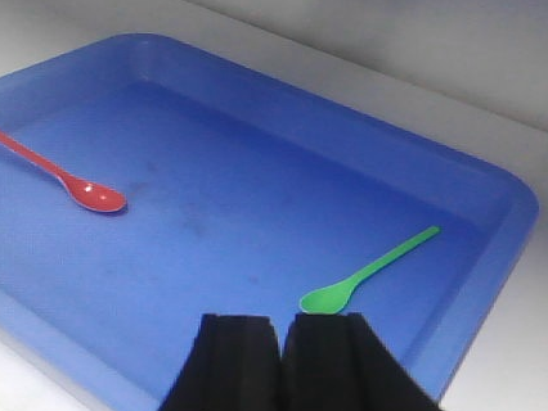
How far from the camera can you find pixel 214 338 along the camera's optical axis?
105mm

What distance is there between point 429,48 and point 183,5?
0.811ft

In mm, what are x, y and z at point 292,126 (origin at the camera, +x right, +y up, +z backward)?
(13, 53, -427)

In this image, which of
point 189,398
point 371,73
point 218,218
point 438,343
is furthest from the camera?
point 371,73

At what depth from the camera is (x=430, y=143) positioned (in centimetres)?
39.1

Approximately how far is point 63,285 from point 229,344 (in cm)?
22.1

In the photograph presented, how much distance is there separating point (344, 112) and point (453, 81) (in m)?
0.152

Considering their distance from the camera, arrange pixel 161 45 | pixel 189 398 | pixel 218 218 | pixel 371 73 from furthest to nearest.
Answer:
pixel 371 73
pixel 161 45
pixel 218 218
pixel 189 398

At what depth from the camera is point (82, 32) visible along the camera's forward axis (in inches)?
21.45

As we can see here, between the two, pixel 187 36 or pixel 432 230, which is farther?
pixel 187 36

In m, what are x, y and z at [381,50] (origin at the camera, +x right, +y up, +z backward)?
(0.092, 0.133, -0.542)

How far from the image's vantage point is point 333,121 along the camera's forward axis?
412 mm

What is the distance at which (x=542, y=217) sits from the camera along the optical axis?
39.3cm

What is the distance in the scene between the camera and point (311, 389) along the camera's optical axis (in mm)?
92

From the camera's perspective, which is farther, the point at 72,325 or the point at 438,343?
the point at 72,325

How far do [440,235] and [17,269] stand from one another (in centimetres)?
22.4

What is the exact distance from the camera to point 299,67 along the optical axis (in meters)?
0.534

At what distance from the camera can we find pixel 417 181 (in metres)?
0.389

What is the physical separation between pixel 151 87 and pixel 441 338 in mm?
296

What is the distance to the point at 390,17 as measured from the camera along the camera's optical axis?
0.524 m

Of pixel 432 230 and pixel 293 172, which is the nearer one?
pixel 432 230

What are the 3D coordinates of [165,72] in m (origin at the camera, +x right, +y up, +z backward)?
(-0.080, 0.099, -0.470)

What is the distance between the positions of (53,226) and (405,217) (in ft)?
0.644
